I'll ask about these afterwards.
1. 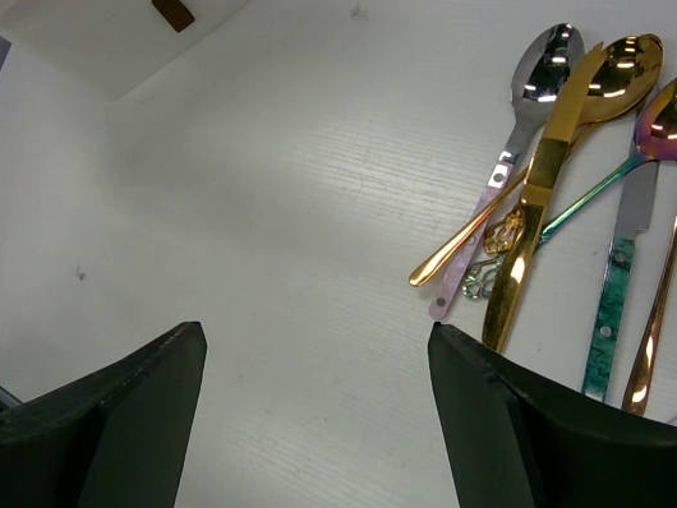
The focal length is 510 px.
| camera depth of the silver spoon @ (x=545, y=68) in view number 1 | 33.4 cm |
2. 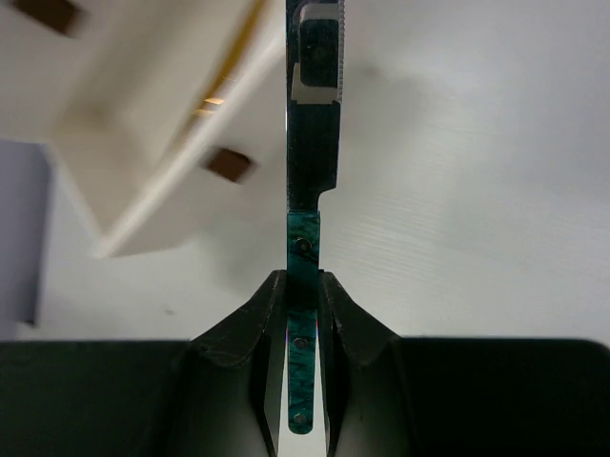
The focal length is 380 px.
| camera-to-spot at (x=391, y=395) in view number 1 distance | 34.3 cm |
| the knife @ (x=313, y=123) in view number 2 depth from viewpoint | 11.5 cm |
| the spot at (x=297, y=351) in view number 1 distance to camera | 37.7 cm |
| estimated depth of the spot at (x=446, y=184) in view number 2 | 31.6 cm |
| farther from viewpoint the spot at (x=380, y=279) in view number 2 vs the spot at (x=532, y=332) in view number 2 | the spot at (x=380, y=279) in view number 2 |
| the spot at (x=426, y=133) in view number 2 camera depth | 32.4 cm |
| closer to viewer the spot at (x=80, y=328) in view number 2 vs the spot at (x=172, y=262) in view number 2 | the spot at (x=172, y=262) in view number 2 |
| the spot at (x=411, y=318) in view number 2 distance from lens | 33.0 cm |
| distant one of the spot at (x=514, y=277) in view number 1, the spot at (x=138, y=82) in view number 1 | the spot at (x=138, y=82) in view number 1 |
